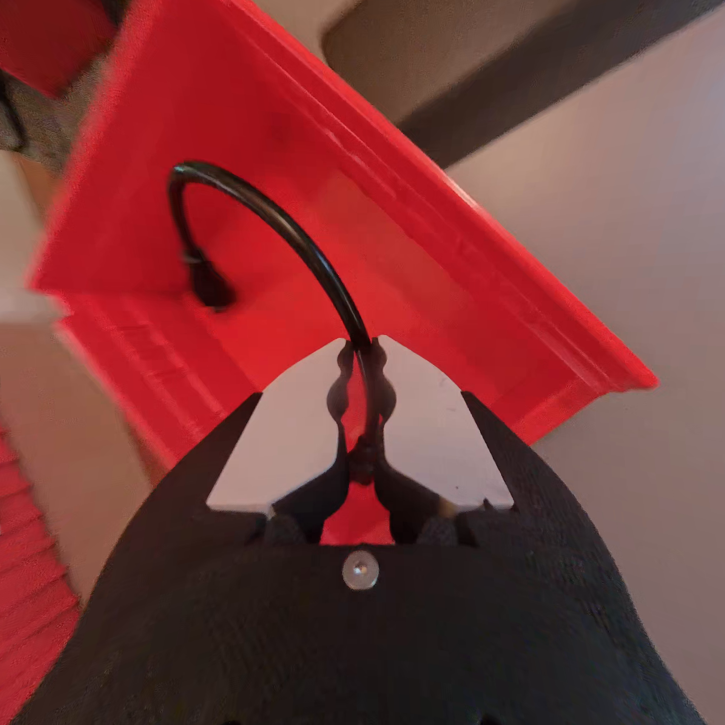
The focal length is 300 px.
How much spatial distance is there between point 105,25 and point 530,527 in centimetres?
189.7

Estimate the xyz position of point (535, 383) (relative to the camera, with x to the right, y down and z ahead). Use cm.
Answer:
(11.1, 1.3, 19.5)

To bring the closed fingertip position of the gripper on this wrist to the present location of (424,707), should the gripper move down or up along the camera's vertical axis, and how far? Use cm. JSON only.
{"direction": "down", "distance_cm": 5.2}

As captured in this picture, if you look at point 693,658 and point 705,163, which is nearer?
point 705,163

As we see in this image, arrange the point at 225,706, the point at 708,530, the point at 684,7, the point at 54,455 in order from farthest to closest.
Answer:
the point at 54,455
the point at 708,530
the point at 684,7
the point at 225,706

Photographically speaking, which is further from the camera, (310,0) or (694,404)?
(310,0)

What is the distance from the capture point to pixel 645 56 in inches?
6.82

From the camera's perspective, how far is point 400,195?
16.4cm

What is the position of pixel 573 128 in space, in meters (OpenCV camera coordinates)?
(0.130, -0.144, 0.188)

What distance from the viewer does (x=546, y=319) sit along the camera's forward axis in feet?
0.450

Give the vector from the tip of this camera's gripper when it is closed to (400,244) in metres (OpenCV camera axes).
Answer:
(0.028, -0.078, 0.080)

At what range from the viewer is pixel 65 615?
1.008ft

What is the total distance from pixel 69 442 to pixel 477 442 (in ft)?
1.262

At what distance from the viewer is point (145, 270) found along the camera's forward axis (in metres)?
0.247

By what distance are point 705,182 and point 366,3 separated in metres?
0.246

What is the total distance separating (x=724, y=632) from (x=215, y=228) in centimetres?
46.7

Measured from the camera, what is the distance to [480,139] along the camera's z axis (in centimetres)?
20.3

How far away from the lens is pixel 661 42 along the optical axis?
0.170 m

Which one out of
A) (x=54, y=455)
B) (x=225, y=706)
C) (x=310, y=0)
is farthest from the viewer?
(x=54, y=455)

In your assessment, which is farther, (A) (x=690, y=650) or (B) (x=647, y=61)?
(A) (x=690, y=650)

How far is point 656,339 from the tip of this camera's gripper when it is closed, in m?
0.188

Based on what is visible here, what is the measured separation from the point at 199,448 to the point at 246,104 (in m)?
0.237

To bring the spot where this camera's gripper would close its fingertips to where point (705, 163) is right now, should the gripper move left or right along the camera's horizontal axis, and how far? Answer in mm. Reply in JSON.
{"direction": "right", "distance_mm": 194}

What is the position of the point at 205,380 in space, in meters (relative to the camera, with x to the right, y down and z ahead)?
(-0.125, 0.015, 0.242)

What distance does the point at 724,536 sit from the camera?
7.50 inches

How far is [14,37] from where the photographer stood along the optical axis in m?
1.039

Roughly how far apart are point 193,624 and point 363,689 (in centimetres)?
2.5
